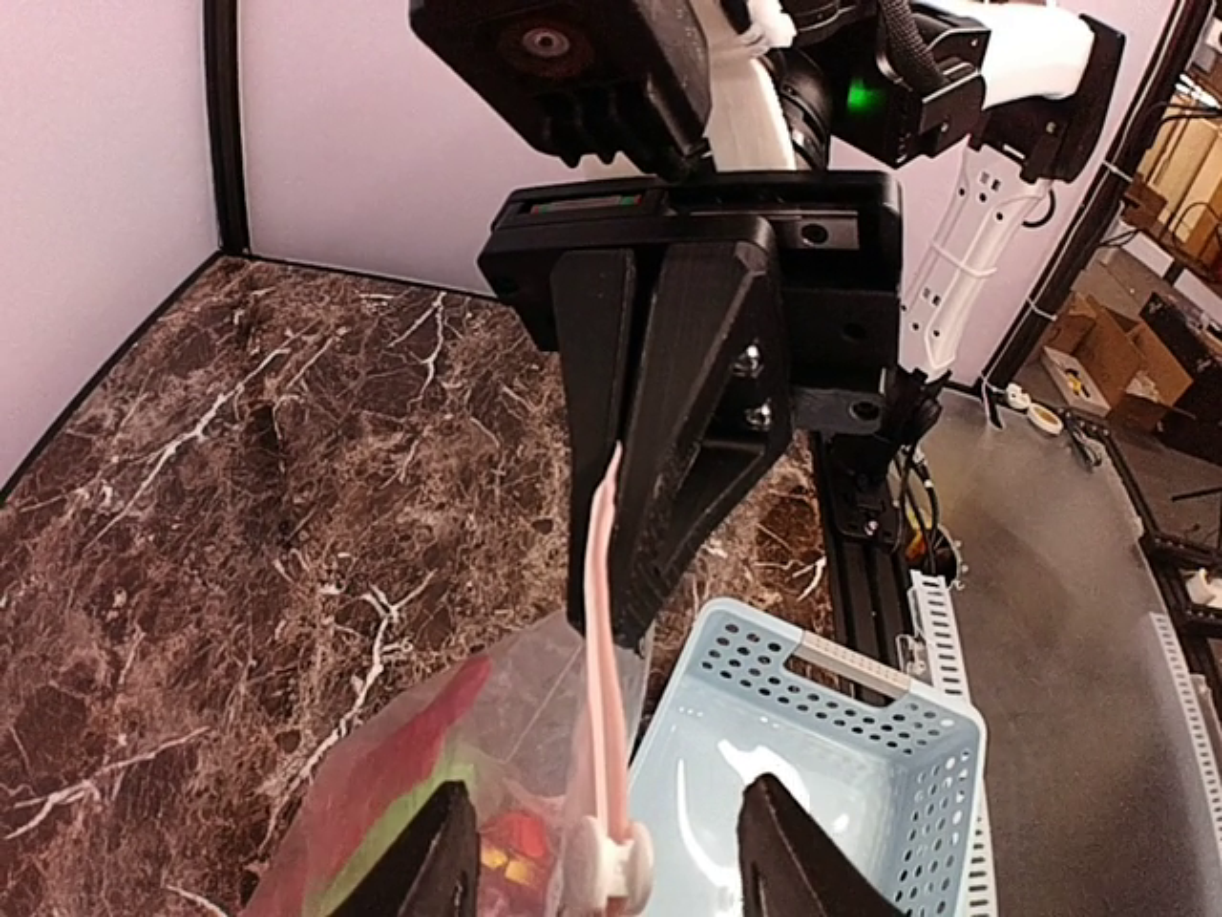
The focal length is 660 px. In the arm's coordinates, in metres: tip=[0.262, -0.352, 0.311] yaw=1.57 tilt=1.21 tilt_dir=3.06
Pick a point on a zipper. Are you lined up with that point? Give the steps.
Zipper: pixel (604, 631)
Spot straight below the gripper: (610, 808)
Offset right in the picture ≈ 0.000 m
Offset up in the picture ≈ 0.032 m
Picture right, in the arm's axes = (cos(yaw), sin(yaw)) = (cos(1.57), sin(1.57)) = (0.001, 1.000)
Picture up, in the arm's axes = (-sin(yaw), cos(yaw)) = (-1.000, 0.001)
Move = offset right * picture right + offset up * picture up = 0.000 * (0.001, 1.000) + 0.032 * (-1.000, 0.001) = (-0.032, 0.000) m
Target = tip + move = (0.262, -0.352) + (-0.032, 0.000) = (0.230, -0.352) m
Distance to move = sqrt((-0.032)^2 + 0.000^2) = 0.032 m
Lined up (within 0.02 m)? 0.032 >= 0.02, so no
